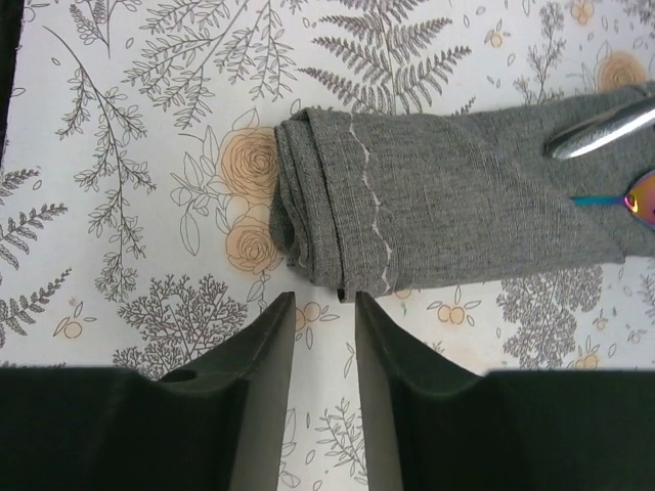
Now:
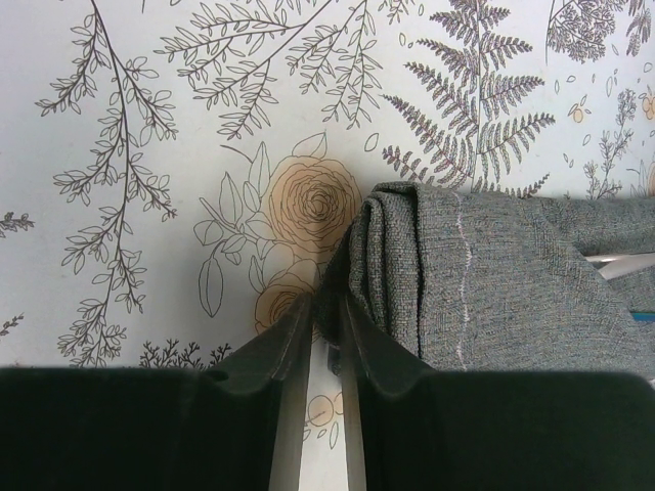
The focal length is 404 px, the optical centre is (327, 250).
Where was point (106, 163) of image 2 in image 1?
[104, 161]
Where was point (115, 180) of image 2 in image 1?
[112, 172]
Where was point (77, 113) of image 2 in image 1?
[80, 133]
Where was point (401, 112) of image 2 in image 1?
[316, 78]
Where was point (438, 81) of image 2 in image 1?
[345, 46]
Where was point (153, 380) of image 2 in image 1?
on the gripper
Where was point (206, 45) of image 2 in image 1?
[155, 68]
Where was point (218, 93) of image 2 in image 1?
[170, 98]
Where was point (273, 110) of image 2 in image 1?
[212, 101]
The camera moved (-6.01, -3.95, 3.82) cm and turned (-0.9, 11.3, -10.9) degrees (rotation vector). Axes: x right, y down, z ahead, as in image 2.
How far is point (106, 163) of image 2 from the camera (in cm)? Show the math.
Same point in image 1: (104, 161)
Lens distortion: small
Corrected for the turn = (104, 161) rotated by (0.9, -11.3, 10.9) degrees = (11, 86)
Shift in x = 11 - 106 = -95 px
Pixels from centre = 11 - 327 = -316 px
Depth = (focal length * move right - pixels from centre * move ahead) / shift = (404 * (-6.01) - (-316) * 3.82) / (-95) = (-2428.04 - (-1207.12)) / (-95) = -1220.92 / (-95) = 12.9 cm
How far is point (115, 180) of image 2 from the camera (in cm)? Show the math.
Same point in image 1: (112, 172)
Lens distortion: small
Corrected for the turn = (112, 172) rotated by (0.9, -11.3, 10.9) degrees = (19, 101)
Shift in x = 19 - 115 = -96 px
Pixels from centre = 19 - 327 = -308 px
Depth = (focal length * move right - pixels from centre * move ahead) / shift = (404 * (-6.01) - (-308) * 3.82) / (-96) = (-2428.04 - (-1176.56)) / (-96) = -1251.48 / (-96) = 13.0 cm
